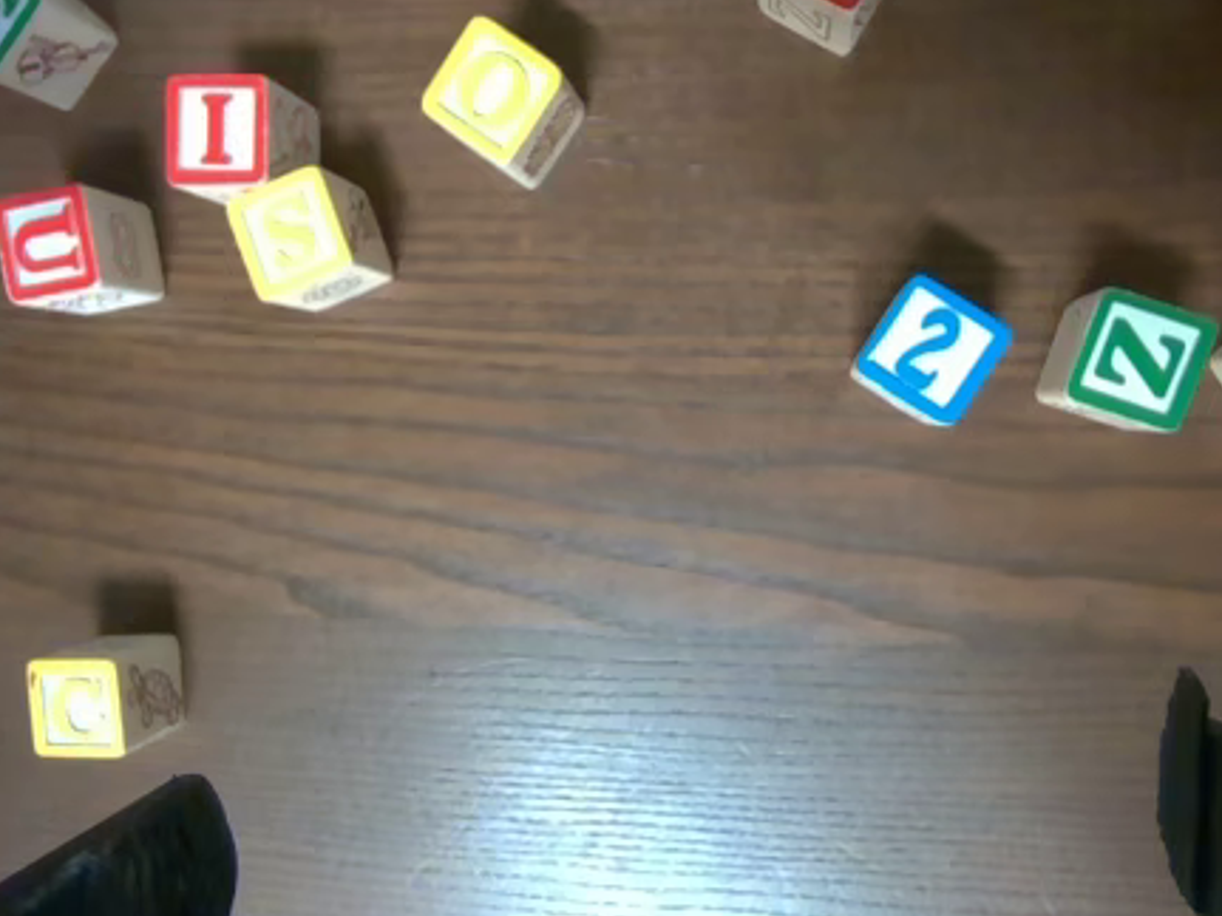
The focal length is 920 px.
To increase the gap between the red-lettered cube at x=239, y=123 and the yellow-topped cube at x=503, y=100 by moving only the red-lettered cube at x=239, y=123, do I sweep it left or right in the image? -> left
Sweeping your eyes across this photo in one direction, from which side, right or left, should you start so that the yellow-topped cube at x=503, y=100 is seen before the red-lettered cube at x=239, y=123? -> right
